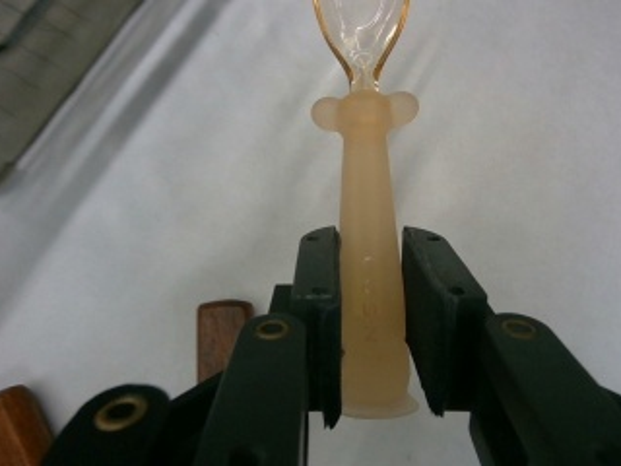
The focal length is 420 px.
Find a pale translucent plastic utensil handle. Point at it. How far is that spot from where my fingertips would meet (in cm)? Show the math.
Where the fingertips would meet: at (371, 261), depth: about 11.4 cm
Pale translucent plastic utensil handle: at (361, 115), depth: about 9.0 cm
Forward = object depth - fingertip depth = 9.0 - 11.4 = -2.4 cm
Right of the fingertips: about -0.4 cm
Down from the fingertips: about -3.3 cm
Distance = sqrt(forward^2 + right^2 + down^2) = sqrt((-2.4)^2 + (-0.4)^2 + (-3.3)^2) = 4.1 cm
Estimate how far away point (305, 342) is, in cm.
6.6
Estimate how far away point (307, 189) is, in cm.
14.3
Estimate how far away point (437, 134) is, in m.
0.150
